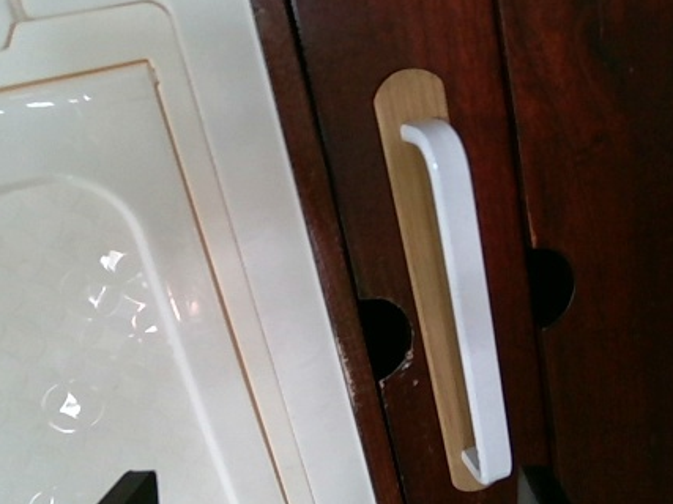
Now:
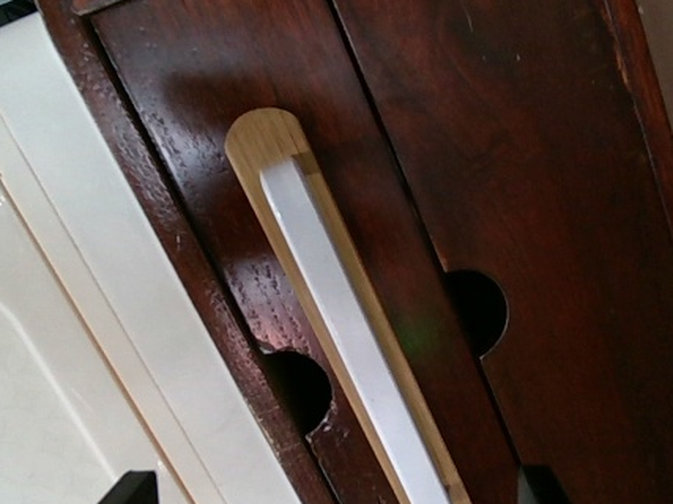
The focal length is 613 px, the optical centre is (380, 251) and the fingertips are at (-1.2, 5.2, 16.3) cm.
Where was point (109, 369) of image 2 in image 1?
[216, 291]
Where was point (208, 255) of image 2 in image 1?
[334, 196]
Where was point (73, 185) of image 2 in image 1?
[226, 106]
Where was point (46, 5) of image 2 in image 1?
out of view
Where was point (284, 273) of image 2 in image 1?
[397, 224]
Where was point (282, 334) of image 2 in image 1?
[380, 282]
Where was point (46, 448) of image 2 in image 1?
[135, 361]
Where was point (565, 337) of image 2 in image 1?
[611, 322]
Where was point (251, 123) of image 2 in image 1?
[404, 81]
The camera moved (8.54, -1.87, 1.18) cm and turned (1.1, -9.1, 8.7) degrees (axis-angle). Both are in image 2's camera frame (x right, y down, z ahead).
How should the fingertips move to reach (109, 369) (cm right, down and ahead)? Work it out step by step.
Match in image 1: (216, 291)
Lens distortion: small
Corrected for the turn = (216, 291) rotated by (-1.1, 9.1, -8.7) degrees = (325, 318)
Disparity in x = 325 - 109 = 216 px
Pixels from centre = 325 - 380 = -55 px
Depth = (focal length × move right - pixels from centre × move ahead) / disparity = (613 × 8.54 - (-55) × 1.18) / 216 = (5235.02 - (-64.9)) / 216 = 5299.92 / 216 = 24.5 cm
Right of the camera = (x - centre x) × depth / focal length = (109 - 380) × 24.5 / 613 = -10.8 cm
Down from the camera = (y - centre y) × depth / focal length = (369 - 251) × 24.5 / 613 = 4.7 cm
From the fingertips = (right, down, depth) - fingertips = (-10.8, 4.7, 24.5) - (-1.2, 5.2, 16.3) = (-9.6, -0.5, 8.2) cm
If I closed now, would that point be between the fingertips? no
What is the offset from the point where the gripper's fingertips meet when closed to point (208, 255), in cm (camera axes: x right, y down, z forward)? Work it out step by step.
Match in image 1: (334, 196)
Lens distortion: small
Corrected for the turn = (334, 196) rotated by (-1.1, 9.1, -8.7) degrees = (424, 208)
Disparity in x = 424 - 208 = 216 px
Pixels from centre = 424 - 380 = 44 px
Depth = (focal length × move right - pixels from centre × move ahead) / disparity = (613 × 8.54 - 44 × 1.18) / 216 = (5235.02 - 51.92) / 216 = 5183.1 / 216 = 24.0 cm
Right of the camera = (x - centre x) × depth / focal length = (208 - 380) × 24.0 / 613 = -6.7 cm
Down from the camera = (y - centre y) × depth / focal length = (255 - 251) × 24.0 / 613 = 0.2 cm
From the fingertips = (right, down, depth) - fingertips = (-6.7, 0.2, 24.0) - (-1.2, 5.2, 16.3) = (-5.5, -5.0, 7.7) cm
If I closed now, would that point be between the fingertips? no
